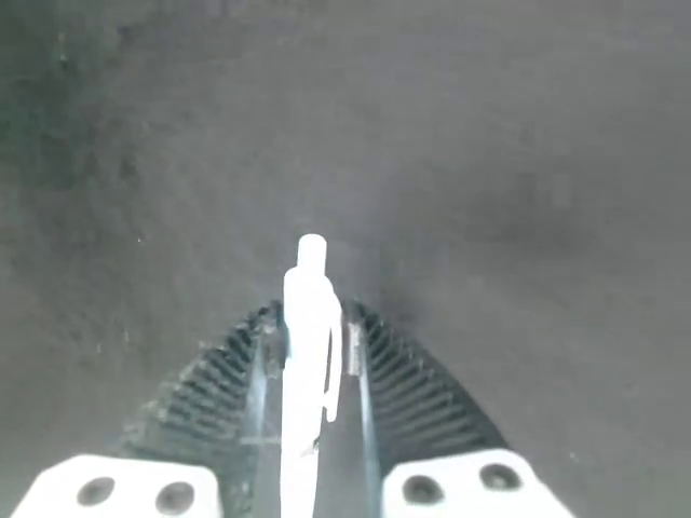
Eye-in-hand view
Between point [446, 339] and the slim pen at [310, 356], how far is it (inches)? Use a full sentence. The distance of the slim pen at [310, 356] from point [446, 339] is about 2.3 in.
How far is the slim pen at [310, 356] from me, looking through this camera (inches)? Use a full sentence. Along the camera's viewing axis, the slim pen at [310, 356] is 5.0 in out.
Please tell me the depth of point [607, 297] as seen from the camera. Give it in inches. Use a full sentence. The z-distance from the camera to point [607, 297] is 6.1 in.
Give me the direct distance from point [607, 297] to point [323, 445]. Give it in inches. Use a full sentence. The actual distance between point [607, 297] and point [323, 445] is close to 4.7 in.
Along the viewing direction, how far away is point [460, 223] (inches)? Use a full sentence. Along the camera's viewing axis, point [460, 223] is 5.7 in out.
Of point [323, 445] and point [574, 66], which has the smaller depth? Use a full sentence. Between point [323, 445] and point [574, 66], the lens is nearest to point [574, 66].
What distance separates point [662, 416] from the camera (inches)? Use a full sentence. Point [662, 416] appears at a camera distance of 7.1 in.
Figure out whether point [274, 175] or point [446, 339] is nearer the camera. Use a full sentence. Out of point [446, 339] and point [274, 175], closest to the camera is point [274, 175].
